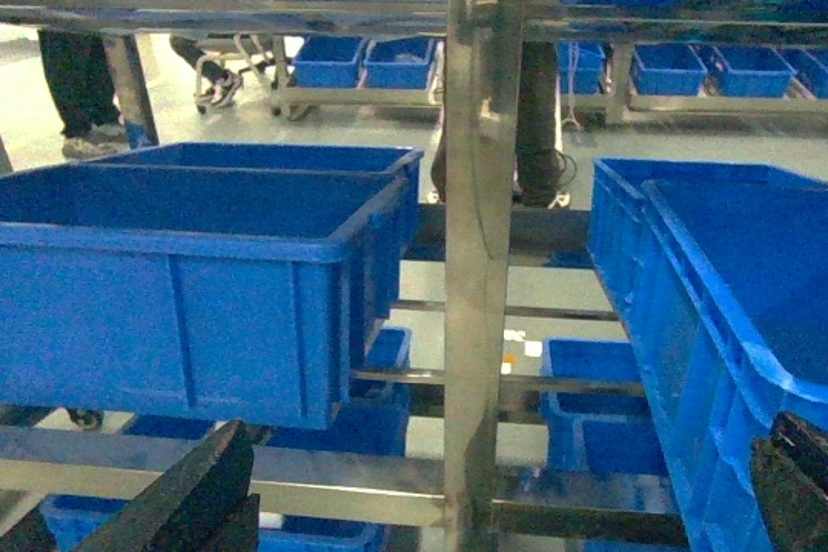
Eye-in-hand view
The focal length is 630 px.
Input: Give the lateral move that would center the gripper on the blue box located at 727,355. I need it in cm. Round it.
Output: 16 to the right
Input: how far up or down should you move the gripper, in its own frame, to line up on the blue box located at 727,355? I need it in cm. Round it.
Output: 16 down
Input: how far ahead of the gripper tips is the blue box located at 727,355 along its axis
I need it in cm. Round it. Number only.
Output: 23
